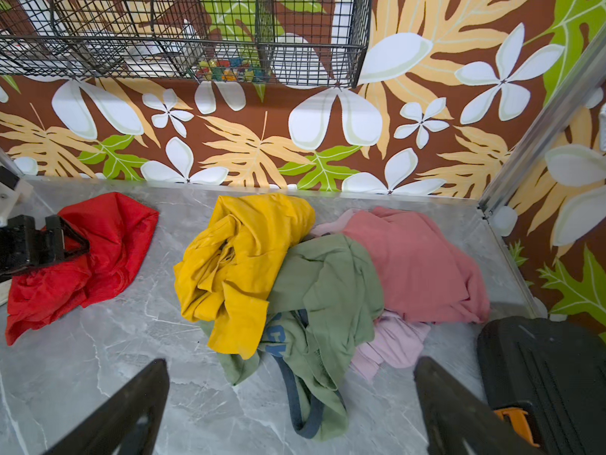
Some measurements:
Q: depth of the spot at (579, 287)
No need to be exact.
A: about 17 inches
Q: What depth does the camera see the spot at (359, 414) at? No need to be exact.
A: about 13 inches
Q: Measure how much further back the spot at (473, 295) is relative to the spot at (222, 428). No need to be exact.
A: about 3 inches
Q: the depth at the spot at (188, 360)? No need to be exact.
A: about 15 inches
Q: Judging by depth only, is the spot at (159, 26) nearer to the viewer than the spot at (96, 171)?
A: yep
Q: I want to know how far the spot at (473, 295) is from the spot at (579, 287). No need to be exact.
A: about 7 inches
